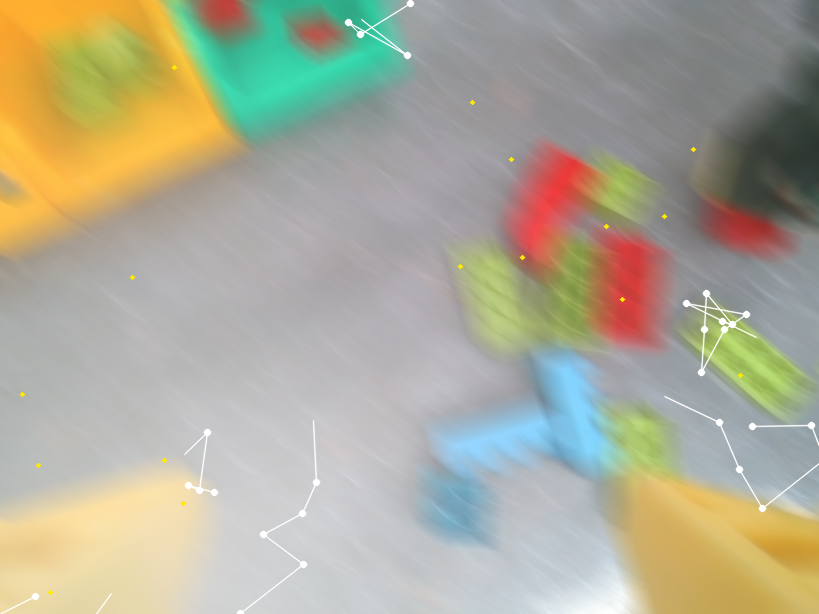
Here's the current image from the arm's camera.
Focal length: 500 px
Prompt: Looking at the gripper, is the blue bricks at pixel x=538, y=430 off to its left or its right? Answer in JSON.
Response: {"result": "right"}

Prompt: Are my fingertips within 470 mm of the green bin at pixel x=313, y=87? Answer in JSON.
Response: {"result": true}

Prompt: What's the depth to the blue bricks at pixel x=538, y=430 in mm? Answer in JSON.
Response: {"result_mm": 271}

